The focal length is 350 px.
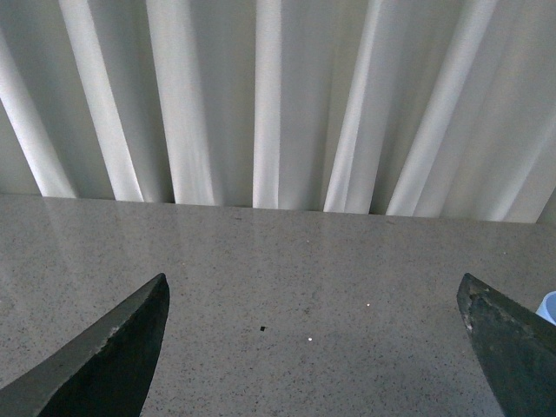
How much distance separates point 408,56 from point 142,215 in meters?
0.521

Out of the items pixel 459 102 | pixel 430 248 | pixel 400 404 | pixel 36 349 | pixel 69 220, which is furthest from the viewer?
pixel 69 220

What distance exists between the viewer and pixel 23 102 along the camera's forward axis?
0.570 metres

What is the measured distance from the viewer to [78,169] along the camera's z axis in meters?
0.678

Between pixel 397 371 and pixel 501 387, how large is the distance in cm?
33.4

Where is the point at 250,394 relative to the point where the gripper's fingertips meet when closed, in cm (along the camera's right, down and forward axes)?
(-3.7, 16.5, 25.3)

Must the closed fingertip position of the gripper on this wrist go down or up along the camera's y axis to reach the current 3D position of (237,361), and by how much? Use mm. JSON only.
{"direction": "down", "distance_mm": 144}

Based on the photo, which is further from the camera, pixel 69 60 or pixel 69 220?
pixel 69 220

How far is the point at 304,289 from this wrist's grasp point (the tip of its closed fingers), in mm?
394

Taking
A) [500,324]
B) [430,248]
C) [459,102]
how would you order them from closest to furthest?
[500,324] < [459,102] < [430,248]

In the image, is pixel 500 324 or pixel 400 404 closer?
pixel 500 324

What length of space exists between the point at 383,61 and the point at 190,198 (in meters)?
0.411

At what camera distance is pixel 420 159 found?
1.896ft

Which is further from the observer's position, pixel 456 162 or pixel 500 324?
pixel 456 162

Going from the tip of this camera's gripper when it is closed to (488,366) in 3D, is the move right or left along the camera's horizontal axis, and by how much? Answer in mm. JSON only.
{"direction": "right", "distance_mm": 44}

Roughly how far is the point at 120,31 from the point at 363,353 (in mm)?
557

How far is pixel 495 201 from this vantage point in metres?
0.640

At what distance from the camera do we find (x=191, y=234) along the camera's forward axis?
59.2 cm

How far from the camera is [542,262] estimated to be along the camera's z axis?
0.545m

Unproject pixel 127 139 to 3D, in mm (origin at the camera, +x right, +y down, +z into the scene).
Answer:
(-257, -127, 589)

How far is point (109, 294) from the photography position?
1.545 ft

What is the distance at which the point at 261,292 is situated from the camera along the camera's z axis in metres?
0.479

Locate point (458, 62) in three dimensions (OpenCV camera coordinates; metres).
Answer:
(0.253, -0.211, 0.482)

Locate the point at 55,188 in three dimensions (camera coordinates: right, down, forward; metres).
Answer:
(-0.442, -0.049, 0.683)

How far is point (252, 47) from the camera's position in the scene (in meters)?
0.523

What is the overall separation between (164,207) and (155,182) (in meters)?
0.051

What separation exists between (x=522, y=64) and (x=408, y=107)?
0.164 meters
